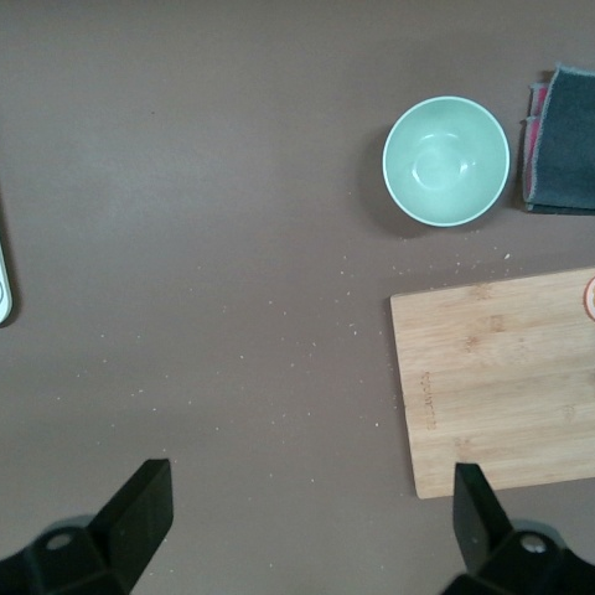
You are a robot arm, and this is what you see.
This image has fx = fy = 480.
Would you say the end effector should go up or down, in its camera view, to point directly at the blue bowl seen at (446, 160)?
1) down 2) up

2)

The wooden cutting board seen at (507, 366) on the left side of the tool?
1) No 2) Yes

1)

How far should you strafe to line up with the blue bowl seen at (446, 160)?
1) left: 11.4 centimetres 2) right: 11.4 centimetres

2)

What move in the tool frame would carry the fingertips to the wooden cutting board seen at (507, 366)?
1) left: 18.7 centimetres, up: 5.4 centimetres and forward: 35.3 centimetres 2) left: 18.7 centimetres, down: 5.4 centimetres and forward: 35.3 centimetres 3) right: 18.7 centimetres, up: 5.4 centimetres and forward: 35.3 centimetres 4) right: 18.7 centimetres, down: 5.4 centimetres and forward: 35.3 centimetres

4)

